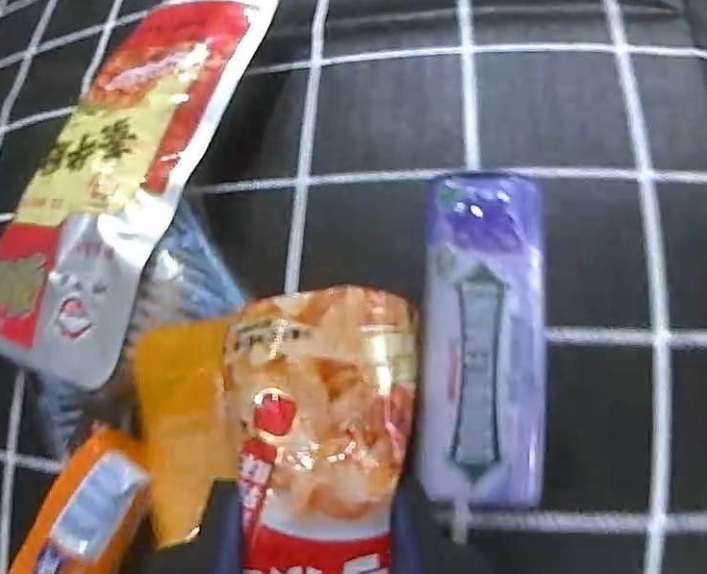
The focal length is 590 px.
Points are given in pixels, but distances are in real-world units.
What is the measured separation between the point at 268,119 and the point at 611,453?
14.4 centimetres

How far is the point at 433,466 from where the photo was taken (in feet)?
0.408

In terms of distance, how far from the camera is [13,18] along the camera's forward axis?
0.859 feet

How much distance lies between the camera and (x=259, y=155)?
7.30 inches

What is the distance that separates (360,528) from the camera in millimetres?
106

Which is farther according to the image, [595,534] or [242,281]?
[242,281]

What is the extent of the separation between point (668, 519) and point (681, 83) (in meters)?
0.129

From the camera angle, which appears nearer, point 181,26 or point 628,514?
point 628,514

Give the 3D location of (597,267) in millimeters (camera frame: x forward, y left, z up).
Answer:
(148, -65, 6)

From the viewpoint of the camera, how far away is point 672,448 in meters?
0.129

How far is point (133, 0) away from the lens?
0.233 meters

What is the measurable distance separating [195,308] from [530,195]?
9.1 centimetres

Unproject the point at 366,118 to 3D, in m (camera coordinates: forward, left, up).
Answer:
(0.179, -0.005, 0.053)

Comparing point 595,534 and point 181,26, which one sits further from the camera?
point 181,26

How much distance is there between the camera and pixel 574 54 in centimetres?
16.9

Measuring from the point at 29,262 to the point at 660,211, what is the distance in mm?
188

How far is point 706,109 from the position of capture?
6.03 inches
